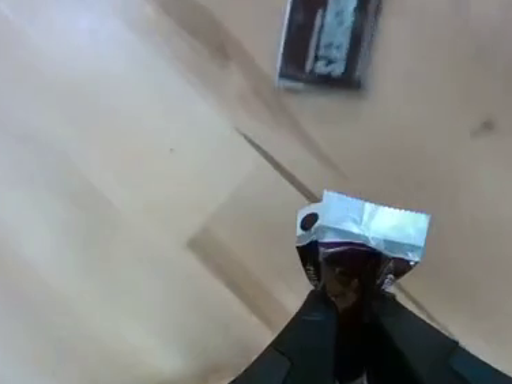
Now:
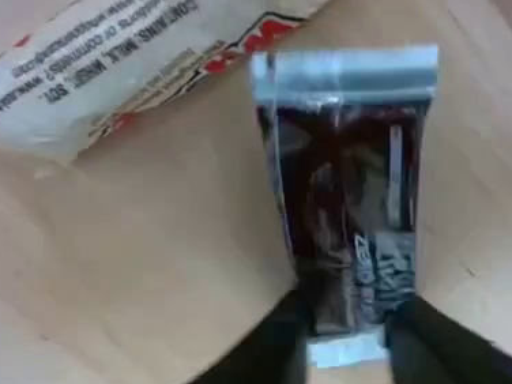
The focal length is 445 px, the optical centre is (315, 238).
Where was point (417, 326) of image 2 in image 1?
on the gripper
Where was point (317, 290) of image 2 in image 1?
moved
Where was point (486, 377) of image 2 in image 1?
on the gripper
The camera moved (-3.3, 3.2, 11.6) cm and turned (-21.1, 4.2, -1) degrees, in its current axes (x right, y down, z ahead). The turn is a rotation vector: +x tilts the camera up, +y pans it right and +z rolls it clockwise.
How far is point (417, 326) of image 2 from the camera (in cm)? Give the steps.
Match in image 1: it moves with the camera, so can't triangulate
Depth: about 8.4 cm
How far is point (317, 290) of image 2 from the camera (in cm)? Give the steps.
Match in image 1: it moved, so can't triangulate
Depth: about 8.8 cm
